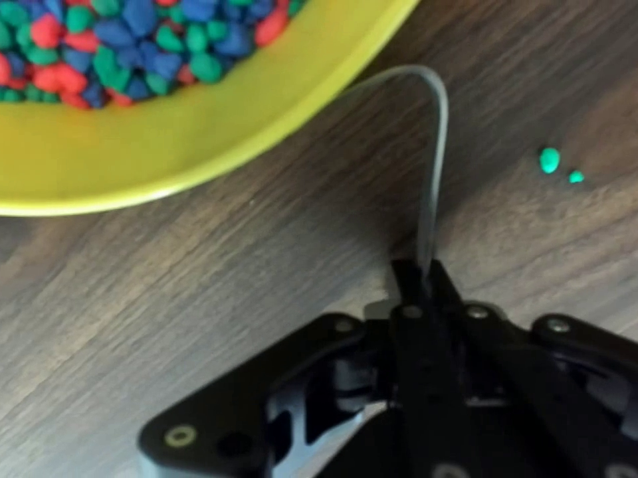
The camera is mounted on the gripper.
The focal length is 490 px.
### How far is the surface at (325,63) from where the picture was taken? Report lengths in inches.
3.3in

### I want to know how far the ladle at pixel (440,133) is from the camera. Report lengths in inches.
5.9in

### what depth is the surface at (585,295) at
Report lengths in inches.
6.9in

### Report the depth value at the surface at (458,48). Report lengths in inches.
5.5in

